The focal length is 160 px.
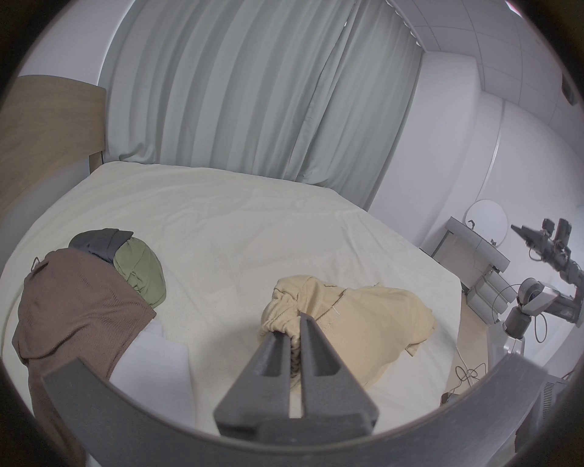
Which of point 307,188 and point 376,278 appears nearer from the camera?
point 376,278

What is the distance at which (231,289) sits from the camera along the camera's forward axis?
282mm

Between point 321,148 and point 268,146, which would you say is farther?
point 321,148

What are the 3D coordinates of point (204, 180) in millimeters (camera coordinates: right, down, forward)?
(-459, -285, 744)

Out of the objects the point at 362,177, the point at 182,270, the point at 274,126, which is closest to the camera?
the point at 182,270

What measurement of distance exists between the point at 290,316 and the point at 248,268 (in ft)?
0.93

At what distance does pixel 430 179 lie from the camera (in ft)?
4.76

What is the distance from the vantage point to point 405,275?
0.52m

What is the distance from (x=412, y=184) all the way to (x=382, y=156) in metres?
0.50

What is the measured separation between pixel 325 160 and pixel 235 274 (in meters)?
1.40

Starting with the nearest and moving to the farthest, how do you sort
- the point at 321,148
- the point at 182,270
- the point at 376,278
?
1. the point at 182,270
2. the point at 376,278
3. the point at 321,148

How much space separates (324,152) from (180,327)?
1.53 metres

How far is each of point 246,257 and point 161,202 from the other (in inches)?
14.94

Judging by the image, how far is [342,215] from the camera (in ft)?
2.98

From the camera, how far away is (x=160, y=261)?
26.7 centimetres

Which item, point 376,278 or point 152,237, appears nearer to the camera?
point 152,237

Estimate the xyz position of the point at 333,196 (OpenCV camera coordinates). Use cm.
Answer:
(37.3, -33.7, 135.6)

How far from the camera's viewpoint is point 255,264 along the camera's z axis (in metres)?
0.36

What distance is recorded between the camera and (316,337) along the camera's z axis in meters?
0.06

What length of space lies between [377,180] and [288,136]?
1.38 metres

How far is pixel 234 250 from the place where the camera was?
0.37 m

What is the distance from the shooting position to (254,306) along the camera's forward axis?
10.61 inches

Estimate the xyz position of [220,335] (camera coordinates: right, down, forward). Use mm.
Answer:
(-110, 156, 205)
